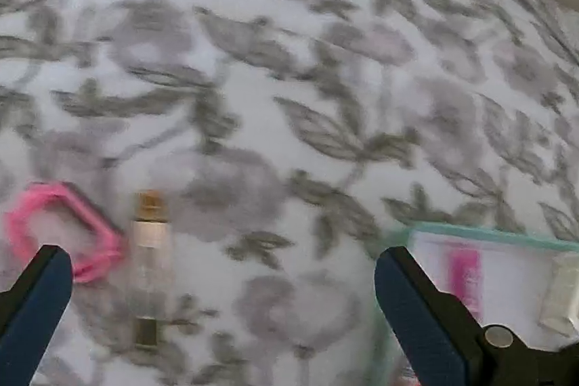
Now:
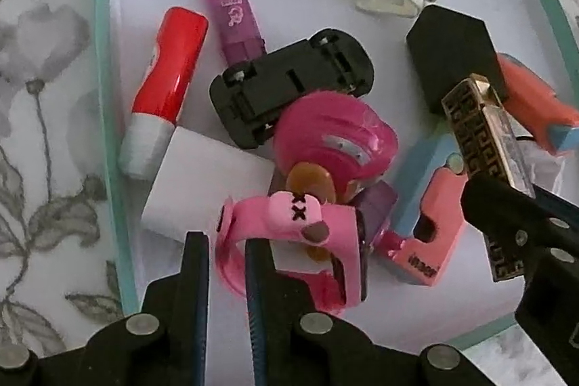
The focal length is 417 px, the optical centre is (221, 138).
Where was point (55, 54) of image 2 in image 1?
[328, 327]
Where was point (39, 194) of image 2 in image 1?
out of view
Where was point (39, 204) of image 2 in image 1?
out of view
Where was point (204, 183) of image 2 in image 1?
out of view
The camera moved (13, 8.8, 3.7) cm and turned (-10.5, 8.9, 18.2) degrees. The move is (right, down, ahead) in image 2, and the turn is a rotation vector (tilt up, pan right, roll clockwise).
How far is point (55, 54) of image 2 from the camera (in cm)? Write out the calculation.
Same point in image 1: (328, 327)
Lens distortion: too large to triangulate
Estimated depth ≈ 19.3 cm
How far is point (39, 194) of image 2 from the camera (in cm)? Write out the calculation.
Same point in image 1: out of view, so can't triangulate
Estimated depth ≈ 17.5 cm
